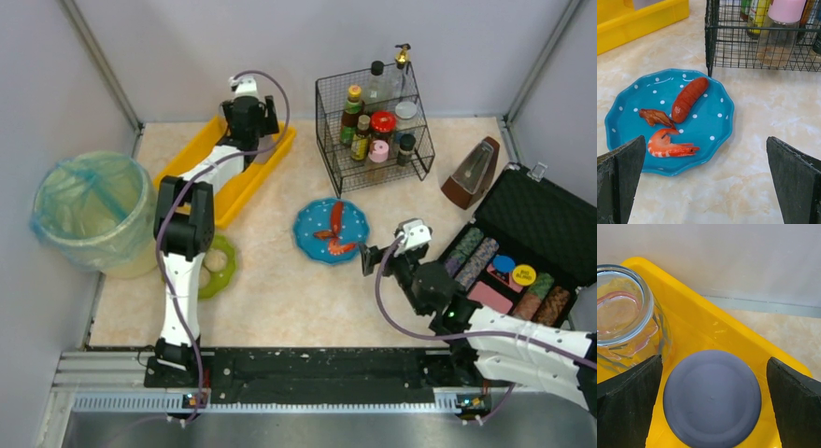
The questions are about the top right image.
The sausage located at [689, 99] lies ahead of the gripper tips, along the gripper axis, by 14.1 centimetres.
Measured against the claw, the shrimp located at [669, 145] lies left.
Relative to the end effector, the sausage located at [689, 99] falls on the left.
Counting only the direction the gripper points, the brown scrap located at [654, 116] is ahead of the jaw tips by 11.2 centimetres.
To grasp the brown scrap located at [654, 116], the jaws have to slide left.
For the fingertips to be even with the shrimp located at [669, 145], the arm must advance 6.7 centimetres.
